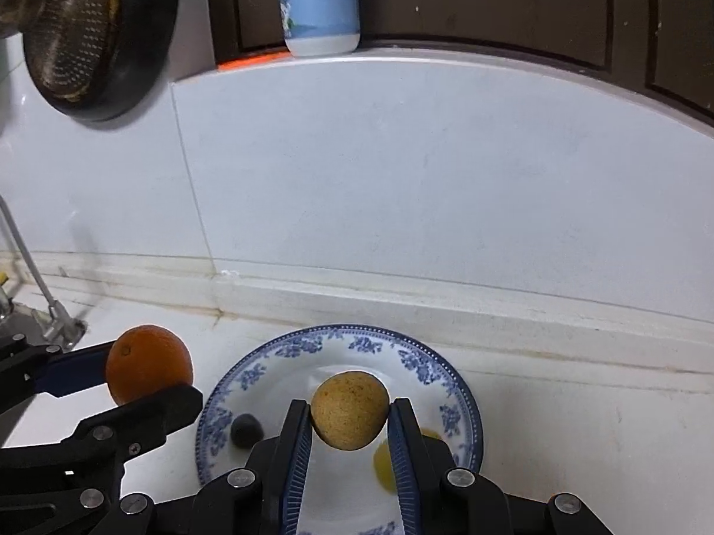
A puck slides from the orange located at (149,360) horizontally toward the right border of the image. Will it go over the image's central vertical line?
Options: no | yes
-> yes
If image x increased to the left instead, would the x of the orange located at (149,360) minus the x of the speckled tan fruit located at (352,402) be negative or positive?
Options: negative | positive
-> positive
